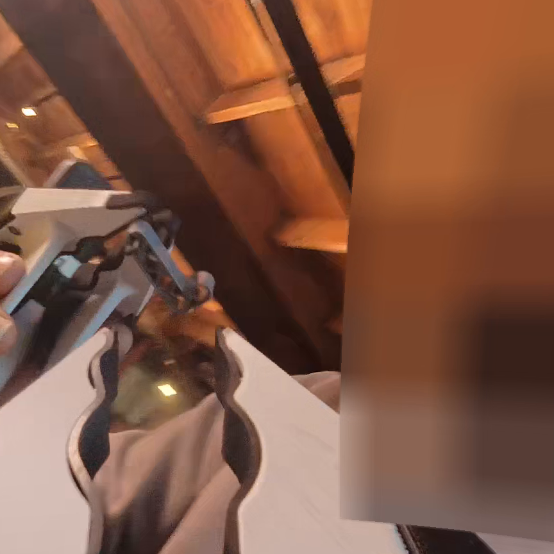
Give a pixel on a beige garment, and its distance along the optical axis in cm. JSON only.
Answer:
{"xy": [161, 494], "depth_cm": 38.5}

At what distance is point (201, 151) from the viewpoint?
179.32 inches

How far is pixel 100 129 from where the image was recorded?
13.366ft

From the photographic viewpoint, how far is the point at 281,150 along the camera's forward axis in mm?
4645

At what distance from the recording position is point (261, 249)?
16.485 feet

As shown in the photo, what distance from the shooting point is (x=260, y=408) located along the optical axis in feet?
0.334

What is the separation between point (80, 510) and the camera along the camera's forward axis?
70 millimetres

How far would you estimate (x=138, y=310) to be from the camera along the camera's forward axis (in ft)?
0.663
